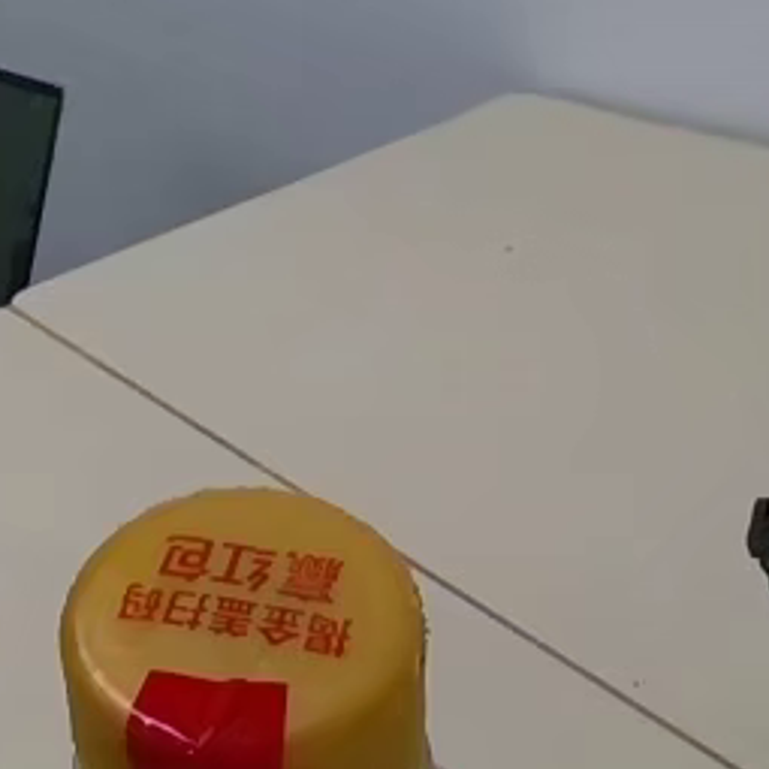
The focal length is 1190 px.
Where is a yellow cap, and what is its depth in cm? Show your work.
Position in the image: (242, 628)
Edges: (75, 714), (424, 706)
Apparent size = √((424 − 75)² + (714 − 706)²) = 349 px
Real size ≈ 2.6 cm
Depth = focal length × real size ÷ apparent size = 1190 × 2.6 ÷ 349 = 8.9 cm
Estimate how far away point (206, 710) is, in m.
0.084
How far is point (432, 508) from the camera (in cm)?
39.1
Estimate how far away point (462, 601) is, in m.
0.348
